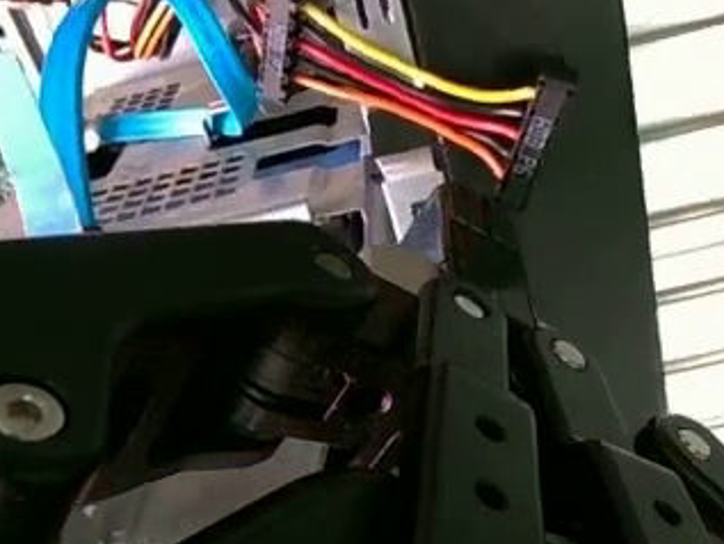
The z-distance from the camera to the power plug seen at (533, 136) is 5.9 inches.
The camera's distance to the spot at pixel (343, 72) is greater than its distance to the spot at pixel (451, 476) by 3.0 inches.
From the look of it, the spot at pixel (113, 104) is 11.5 inches from the camera.
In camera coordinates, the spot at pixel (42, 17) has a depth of 12.5 inches.
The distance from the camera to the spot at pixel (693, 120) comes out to 13.7 inches.
